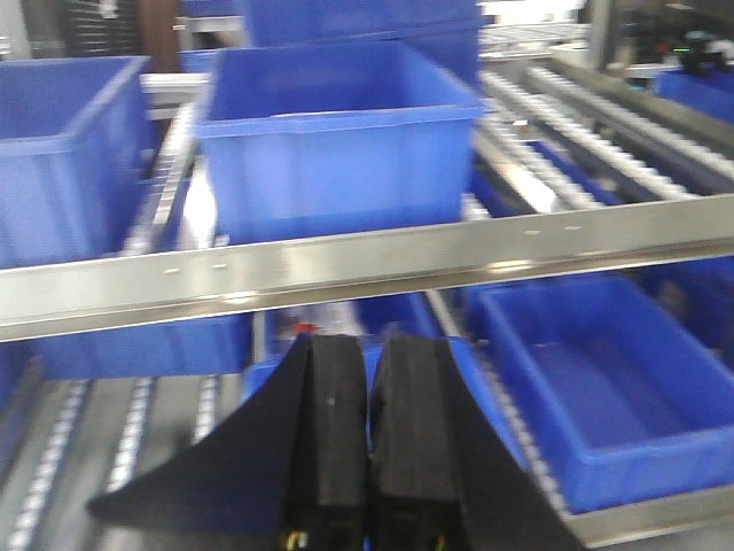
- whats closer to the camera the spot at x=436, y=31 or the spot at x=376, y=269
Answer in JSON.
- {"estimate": "spot at x=376, y=269"}
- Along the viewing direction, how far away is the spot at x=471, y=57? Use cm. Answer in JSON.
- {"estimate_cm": 116.0}
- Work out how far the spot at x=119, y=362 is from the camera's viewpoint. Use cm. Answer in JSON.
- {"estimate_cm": 124.8}
